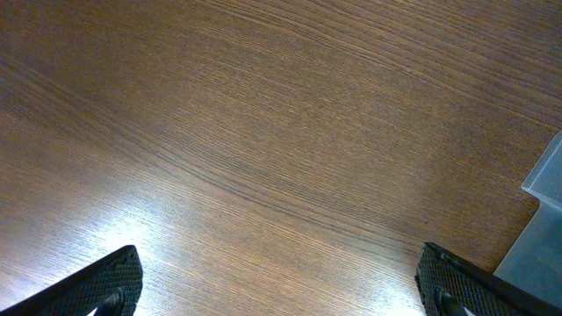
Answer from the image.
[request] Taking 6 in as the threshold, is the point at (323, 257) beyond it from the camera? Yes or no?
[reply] Yes
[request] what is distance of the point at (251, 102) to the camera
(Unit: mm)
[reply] 272 mm
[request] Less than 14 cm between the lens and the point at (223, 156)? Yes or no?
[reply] No
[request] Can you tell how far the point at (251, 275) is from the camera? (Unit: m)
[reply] 0.31 m
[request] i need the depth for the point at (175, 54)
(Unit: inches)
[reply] 11 in
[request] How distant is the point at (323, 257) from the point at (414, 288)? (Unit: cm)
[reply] 10 cm
